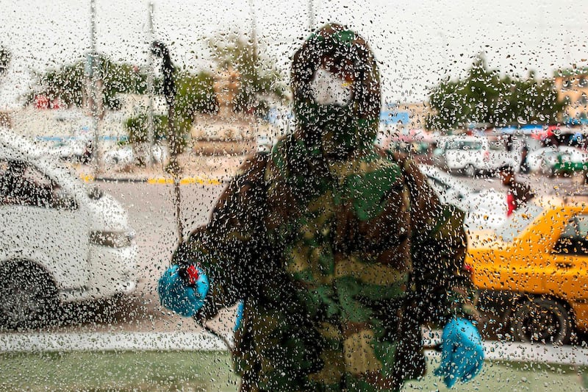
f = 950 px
> What is the direct line distance between the blue rubber glove located at x=460, y=352 and the white face mask located at x=330, y=88?
(a) 0.81 m
(b) 1.49 m
(c) 0.24 m
(d) 0.44 m
a
> is the camera less than 4 m away from the person in camouflage suit
(a) Yes
(b) No
a
> the depth at the white face mask?
(a) 2.64 m
(b) 1.79 m
a
> depth check: point x=95, y=136 beyond point x=479, y=65?
(a) No
(b) Yes
b
> Between the person in camouflage suit located at x=331, y=245 and point x=95, y=136, what's the distance?
(a) 3.32 m
(b) 2.22 m
(c) 0.98 m
(d) 1.48 m
c
> Looking at this photo, what's the depth of the blue rubber glove located at x=460, y=352?
(a) 2.58 m
(b) 6.36 m
(c) 9.98 m
(d) 4.05 m
a
